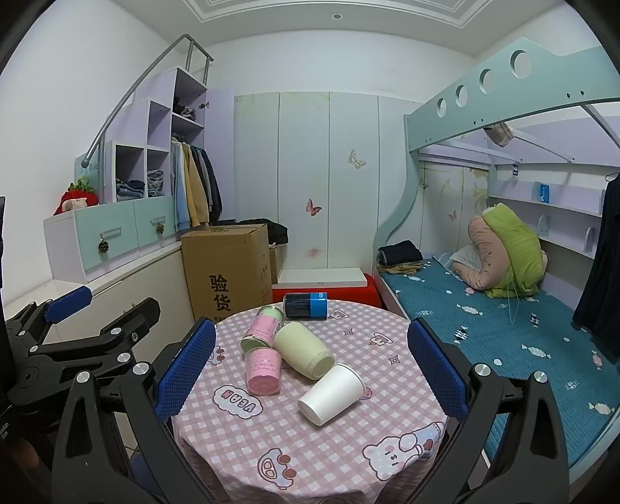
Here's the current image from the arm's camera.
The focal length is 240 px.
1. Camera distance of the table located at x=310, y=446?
0.25 meters
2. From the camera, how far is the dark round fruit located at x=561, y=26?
I can't see the dark round fruit here.
